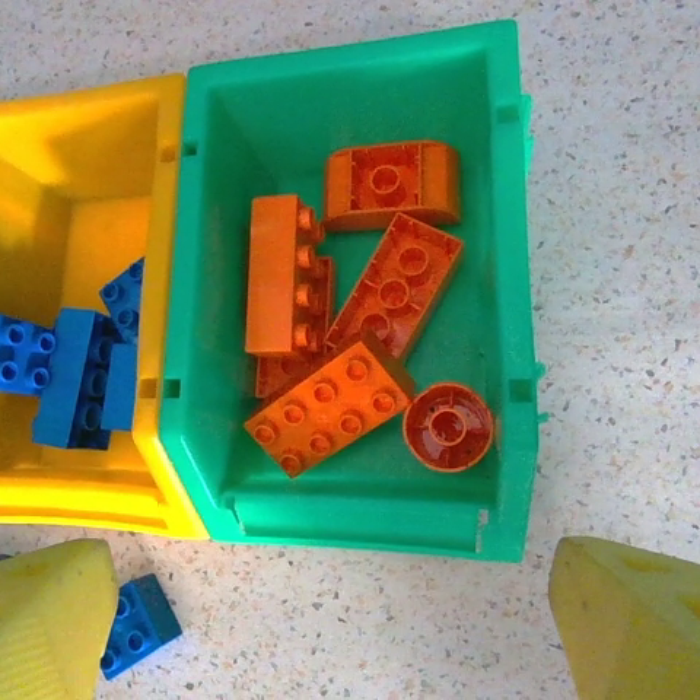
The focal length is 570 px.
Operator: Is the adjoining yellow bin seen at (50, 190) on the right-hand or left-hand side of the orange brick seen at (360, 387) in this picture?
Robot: left
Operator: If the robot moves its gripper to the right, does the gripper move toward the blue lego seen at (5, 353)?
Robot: no
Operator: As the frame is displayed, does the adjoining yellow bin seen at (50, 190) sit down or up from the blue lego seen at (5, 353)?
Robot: up
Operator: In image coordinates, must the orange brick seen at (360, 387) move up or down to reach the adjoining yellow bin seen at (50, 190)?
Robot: up
